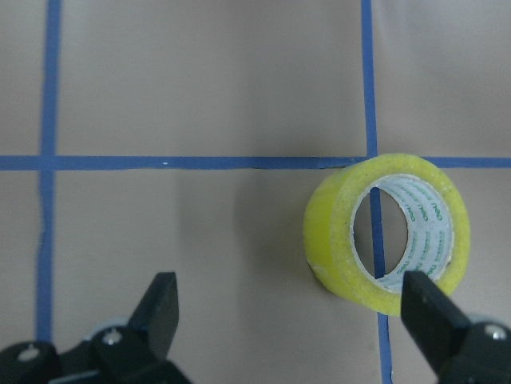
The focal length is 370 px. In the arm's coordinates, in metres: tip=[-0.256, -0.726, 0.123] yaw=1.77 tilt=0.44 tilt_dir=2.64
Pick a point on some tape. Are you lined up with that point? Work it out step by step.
Tape: pixel (429, 202)
Where the gripper would land: (234, 263)
Error right in the image ~ 0.140 m
Error up in the image ~ 0.044 m
Image right, in the arm's axes = (cos(yaw), sin(yaw)) = (cos(1.77), sin(1.77)) = (-0.198, 0.980)
Image up, in the arm's axes = (-sin(yaw), cos(yaw)) = (-0.980, -0.198)
Move = error right * image right + error up * image up = 0.140 * (-0.198, 0.980) + 0.044 * (-0.980, -0.198) = (-0.071, 0.128) m
Target = tip + move = (-0.256, -0.726) + (-0.071, 0.128) = (-0.327, -0.598) m
Length of the move = sqrt((-0.071)**2 + 0.128**2) = 0.146 m
Lined up (within 0.02 m)? 0.146 >= 0.02, so no
